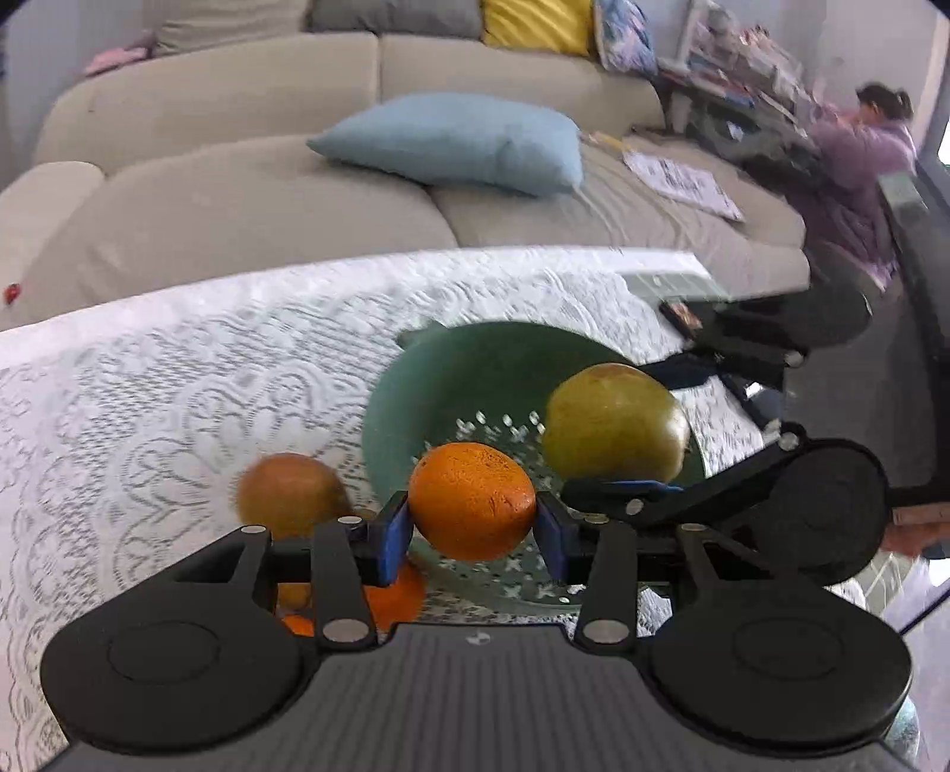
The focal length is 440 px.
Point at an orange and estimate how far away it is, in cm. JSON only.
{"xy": [469, 497], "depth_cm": 12.9}
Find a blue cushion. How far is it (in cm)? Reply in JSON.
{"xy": [423, 138], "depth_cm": 61.3}
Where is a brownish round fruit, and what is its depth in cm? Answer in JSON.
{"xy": [288, 492], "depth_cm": 21.1}
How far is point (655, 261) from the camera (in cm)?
61.6
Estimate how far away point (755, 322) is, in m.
0.168
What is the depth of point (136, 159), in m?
0.739
